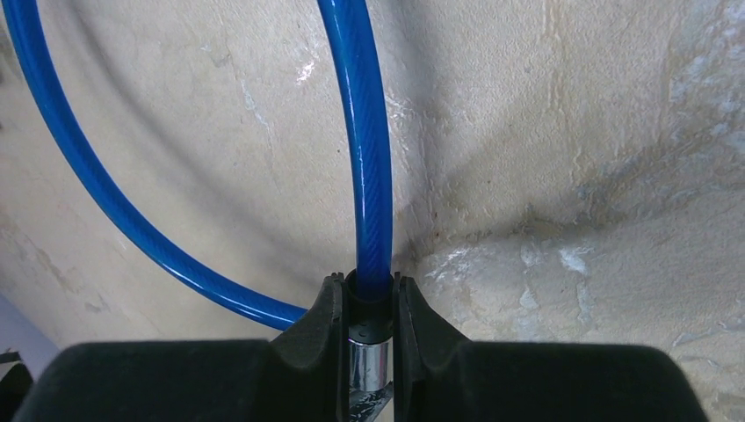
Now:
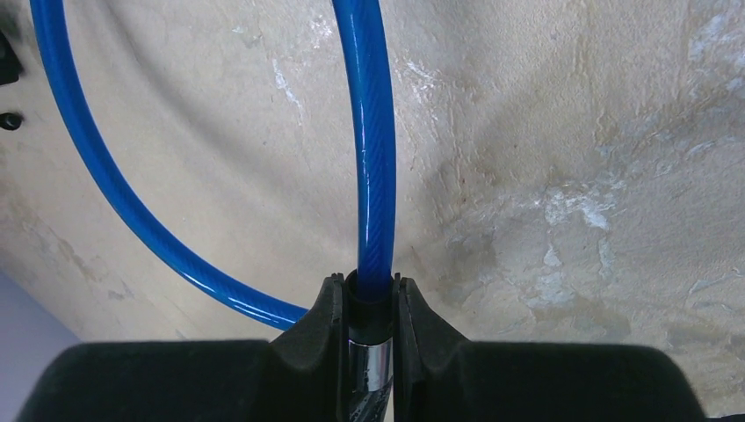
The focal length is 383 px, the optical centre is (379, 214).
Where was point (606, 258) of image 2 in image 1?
[585, 303]
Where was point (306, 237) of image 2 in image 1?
[277, 262]
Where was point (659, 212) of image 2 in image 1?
[640, 259]
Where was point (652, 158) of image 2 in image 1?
[632, 202]
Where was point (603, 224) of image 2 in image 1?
[582, 268]
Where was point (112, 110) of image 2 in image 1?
[84, 122]
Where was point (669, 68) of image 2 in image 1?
[649, 108]
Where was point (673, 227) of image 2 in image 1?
[655, 275]
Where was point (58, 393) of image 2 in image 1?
on the gripper
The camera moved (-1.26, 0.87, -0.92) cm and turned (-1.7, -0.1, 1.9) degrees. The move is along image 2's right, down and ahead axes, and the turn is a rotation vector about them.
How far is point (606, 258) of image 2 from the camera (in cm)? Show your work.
In image 1: (585, 303)
Lens distortion: small
Corrected for the turn = (585, 303) rotated by (1.7, 0.1, -1.9) degrees = (587, 284)
Disparity in y = 284 − 258 = 26 px
Pixels from centre = 284 − 214 = 70 px
Depth = (focal length × move down − pixels from centre × move ahead) / disparity = (383 × 0.87 − 70 × (-0.92)) / 26 = (333.21 − (-64.4)) / 26 = 397.61 / 26 = 15.3 cm
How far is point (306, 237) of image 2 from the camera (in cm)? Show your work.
In image 1: (277, 262)
Lens distortion: small
Corrected for the turn = (277, 262) rotated by (1.7, 0.1, -1.9) degrees = (280, 254)
Disparity in x = 280 − 306 = -26 px
Pixels from centre = 280 − 379 = -99 px
Depth = (focal length × move right − pixels from centre × move ahead) / disparity = (383 × (-1.26) − (-99) × (-0.92)) / (-26) = (-482.58 − 91.08) / (-26) = -573.66 / (-26) = 22.1 cm
